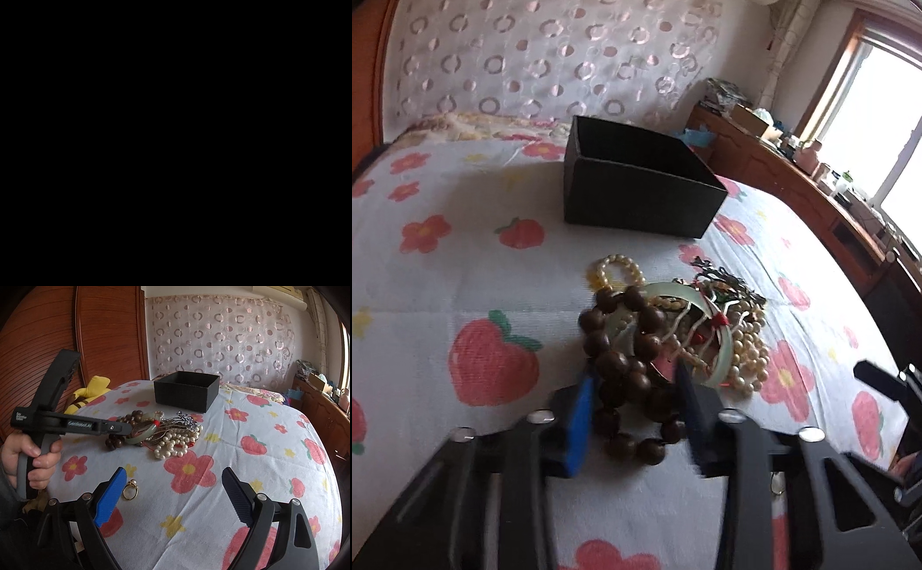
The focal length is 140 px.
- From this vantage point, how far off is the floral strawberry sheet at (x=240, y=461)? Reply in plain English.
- Estimated at 17.1 centimeters.
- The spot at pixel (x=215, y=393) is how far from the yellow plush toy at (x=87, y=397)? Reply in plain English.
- Close to 68.2 centimeters.
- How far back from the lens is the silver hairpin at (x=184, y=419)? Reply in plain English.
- 21.8 centimeters, roughly.
